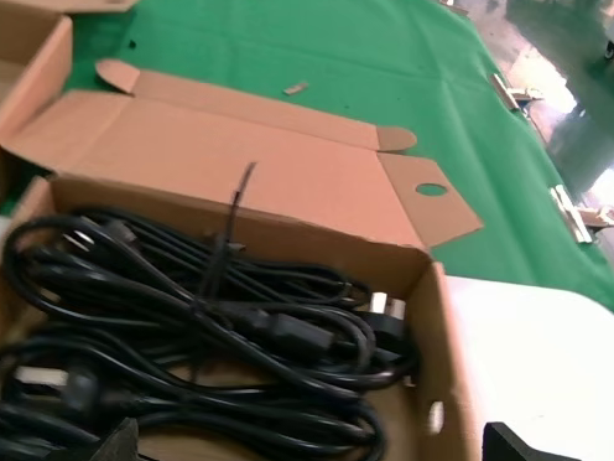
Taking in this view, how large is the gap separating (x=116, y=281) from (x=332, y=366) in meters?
0.117

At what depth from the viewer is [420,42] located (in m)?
0.675

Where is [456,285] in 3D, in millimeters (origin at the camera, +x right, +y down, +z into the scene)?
(115, 43, 383)

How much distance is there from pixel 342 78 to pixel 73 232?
0.382 metres

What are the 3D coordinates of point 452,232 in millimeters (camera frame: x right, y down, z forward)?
(98, 1, 333)

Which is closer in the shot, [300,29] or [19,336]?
[19,336]

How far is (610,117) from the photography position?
282.2cm

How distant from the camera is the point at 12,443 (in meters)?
0.195

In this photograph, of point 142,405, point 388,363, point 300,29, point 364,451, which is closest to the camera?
point 142,405

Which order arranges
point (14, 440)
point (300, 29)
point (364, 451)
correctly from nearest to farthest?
point (14, 440) → point (364, 451) → point (300, 29)

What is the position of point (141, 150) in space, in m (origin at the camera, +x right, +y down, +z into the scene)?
(-0.115, -0.056, 0.331)

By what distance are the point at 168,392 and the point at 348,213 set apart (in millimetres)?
162

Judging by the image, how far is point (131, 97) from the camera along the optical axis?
1.363ft

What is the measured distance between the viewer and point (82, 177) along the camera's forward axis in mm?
277

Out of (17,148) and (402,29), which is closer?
(17,148)

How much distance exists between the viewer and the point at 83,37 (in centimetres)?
46.3

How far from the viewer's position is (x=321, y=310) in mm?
267

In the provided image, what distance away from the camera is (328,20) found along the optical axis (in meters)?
0.642

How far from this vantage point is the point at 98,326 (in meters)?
0.242

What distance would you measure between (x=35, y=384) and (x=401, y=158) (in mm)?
344

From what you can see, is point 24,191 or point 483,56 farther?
point 483,56

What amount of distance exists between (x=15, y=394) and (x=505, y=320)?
1.069 feet

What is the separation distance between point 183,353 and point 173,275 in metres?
0.048
